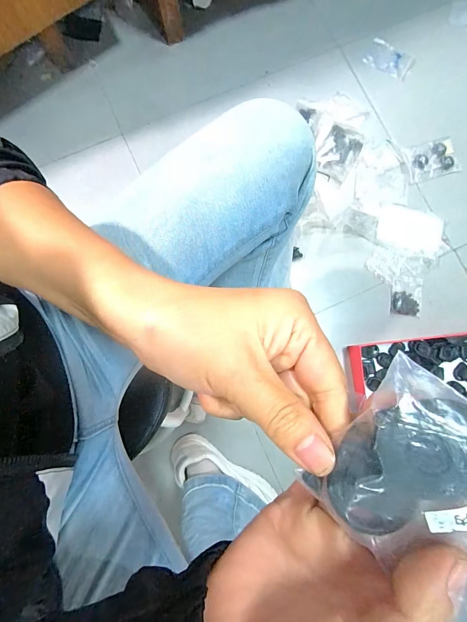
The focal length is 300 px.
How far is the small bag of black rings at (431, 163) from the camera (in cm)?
71.5
